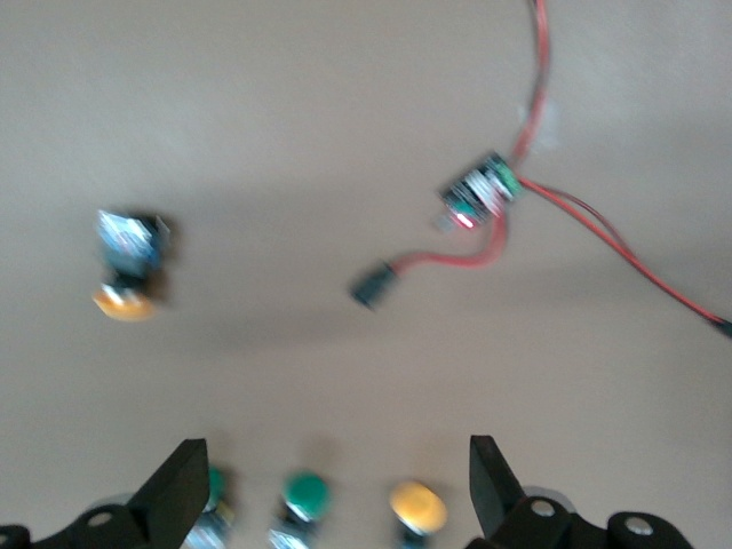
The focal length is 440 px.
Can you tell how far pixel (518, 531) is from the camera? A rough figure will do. 10 cm
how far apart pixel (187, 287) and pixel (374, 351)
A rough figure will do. 17 cm
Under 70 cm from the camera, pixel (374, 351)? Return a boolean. True
